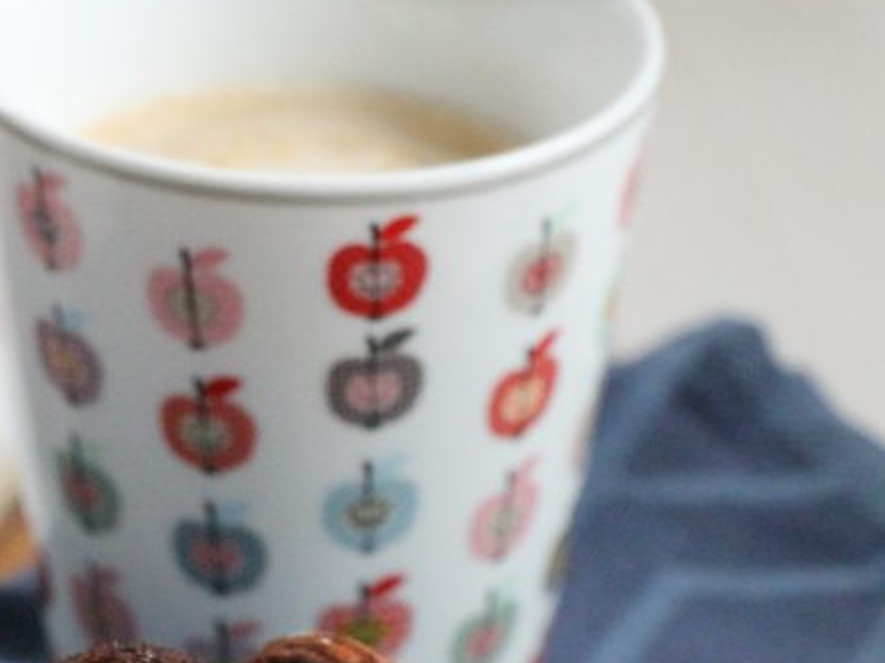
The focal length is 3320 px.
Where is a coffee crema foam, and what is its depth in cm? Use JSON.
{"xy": [303, 131], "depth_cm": 43.5}
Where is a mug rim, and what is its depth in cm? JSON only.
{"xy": [321, 181], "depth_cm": 39.1}
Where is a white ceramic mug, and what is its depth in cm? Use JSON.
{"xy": [307, 293], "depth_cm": 40.0}
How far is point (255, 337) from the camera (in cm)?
40.5
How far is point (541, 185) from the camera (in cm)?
39.9
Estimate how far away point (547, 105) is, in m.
0.438
